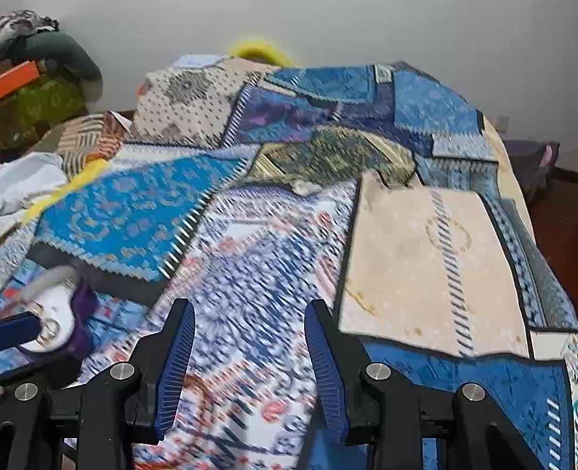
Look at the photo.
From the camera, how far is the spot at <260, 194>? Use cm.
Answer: 36.6 cm
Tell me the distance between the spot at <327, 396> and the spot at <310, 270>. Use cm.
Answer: 16.7 cm
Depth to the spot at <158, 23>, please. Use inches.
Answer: 48.7 in
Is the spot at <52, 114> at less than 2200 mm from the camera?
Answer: yes
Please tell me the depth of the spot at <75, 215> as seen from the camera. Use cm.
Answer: 33.8 cm
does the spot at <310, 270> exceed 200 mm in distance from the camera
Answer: yes
